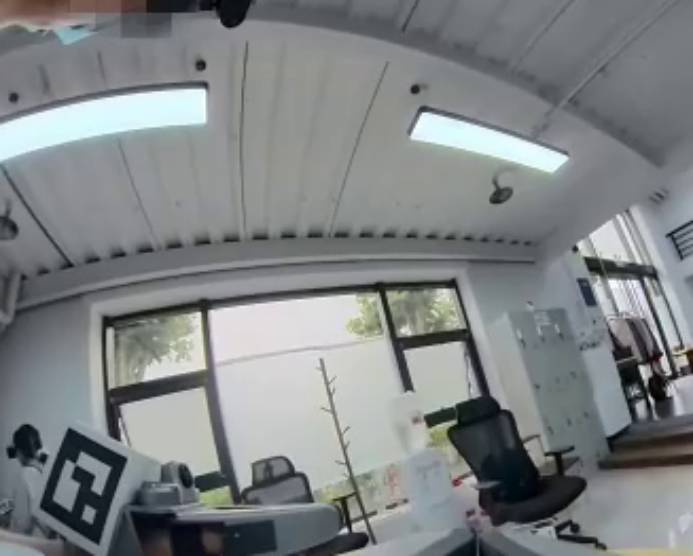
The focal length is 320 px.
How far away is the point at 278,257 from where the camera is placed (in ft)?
9.89

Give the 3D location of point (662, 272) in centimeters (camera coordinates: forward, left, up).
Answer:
(310.6, -425.9, 40.2)

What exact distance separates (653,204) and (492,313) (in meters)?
3.33

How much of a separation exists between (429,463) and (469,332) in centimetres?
176.0

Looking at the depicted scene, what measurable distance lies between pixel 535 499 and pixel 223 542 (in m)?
1.80

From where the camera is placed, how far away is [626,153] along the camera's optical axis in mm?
2158

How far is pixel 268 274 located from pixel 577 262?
13.361 ft

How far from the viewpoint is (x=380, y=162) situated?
246.4cm

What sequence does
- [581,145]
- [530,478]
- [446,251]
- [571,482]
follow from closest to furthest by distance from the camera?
[571,482] → [530,478] → [581,145] → [446,251]

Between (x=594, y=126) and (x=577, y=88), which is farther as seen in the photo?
(x=594, y=126)

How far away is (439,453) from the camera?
210.0 cm

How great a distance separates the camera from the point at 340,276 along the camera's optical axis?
3.26m

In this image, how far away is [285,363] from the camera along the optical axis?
2.96 metres

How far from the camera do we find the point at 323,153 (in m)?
2.34

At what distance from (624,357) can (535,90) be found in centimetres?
377.6

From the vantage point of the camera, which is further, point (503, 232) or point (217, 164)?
point (503, 232)

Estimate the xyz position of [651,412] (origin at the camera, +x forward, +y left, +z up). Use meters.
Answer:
(2.387, -3.577, -1.451)

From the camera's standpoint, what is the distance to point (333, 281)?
129.78 inches

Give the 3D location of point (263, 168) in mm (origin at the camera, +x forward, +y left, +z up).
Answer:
(2387, 585, 751)

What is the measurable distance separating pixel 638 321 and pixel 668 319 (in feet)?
1.49

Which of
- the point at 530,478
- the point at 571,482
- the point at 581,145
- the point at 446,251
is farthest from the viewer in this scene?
the point at 446,251

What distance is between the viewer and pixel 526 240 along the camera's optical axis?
3.74m

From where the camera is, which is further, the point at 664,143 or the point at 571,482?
the point at 664,143
